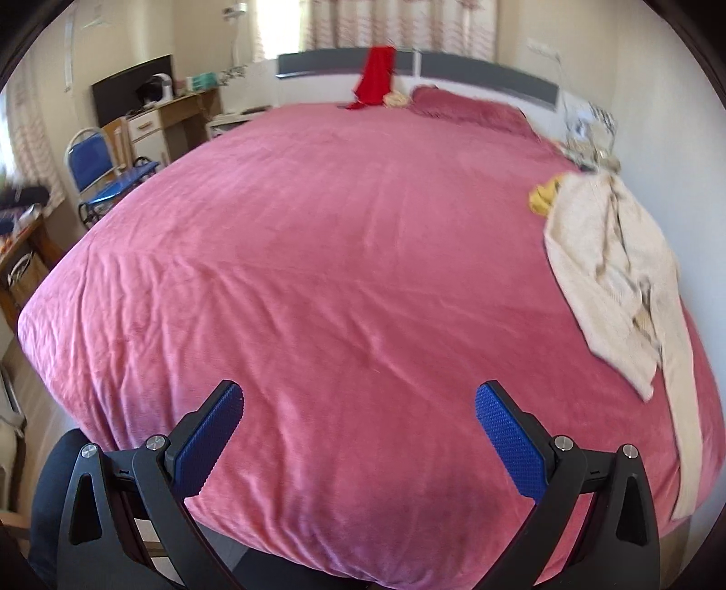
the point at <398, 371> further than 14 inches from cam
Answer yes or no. no
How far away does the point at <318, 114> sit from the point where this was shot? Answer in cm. 118.6 centimeters
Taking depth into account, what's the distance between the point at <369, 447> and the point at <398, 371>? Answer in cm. 8.0 centimeters
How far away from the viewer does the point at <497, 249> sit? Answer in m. 0.404 meters
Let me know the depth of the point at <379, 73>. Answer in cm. 132.3 centimeters
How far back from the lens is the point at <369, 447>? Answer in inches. 8.4 inches
